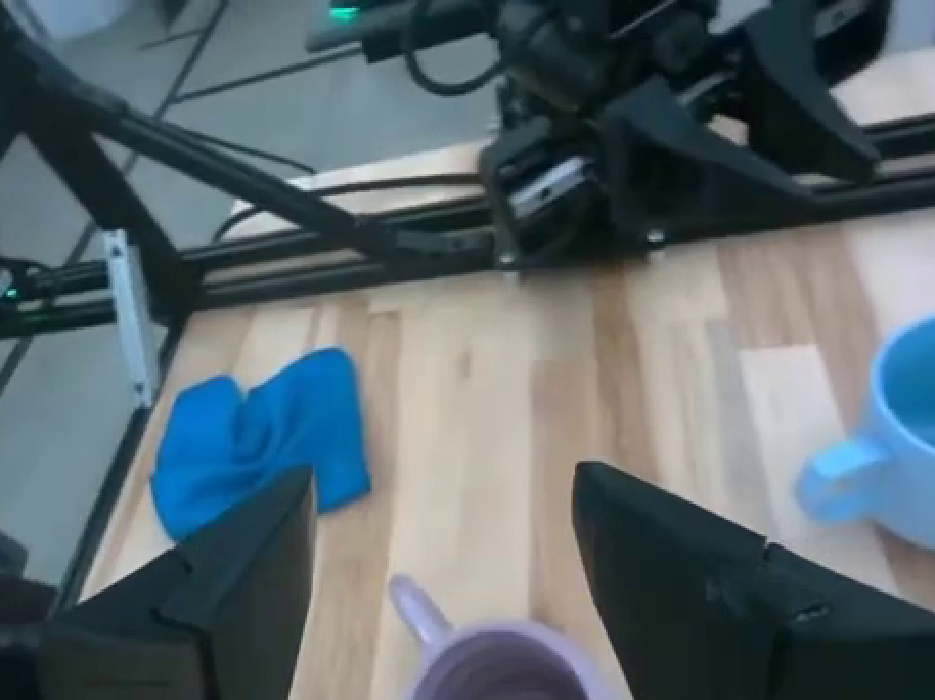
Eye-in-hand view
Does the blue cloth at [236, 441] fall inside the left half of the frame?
yes

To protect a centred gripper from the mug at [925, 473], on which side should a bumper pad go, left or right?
right

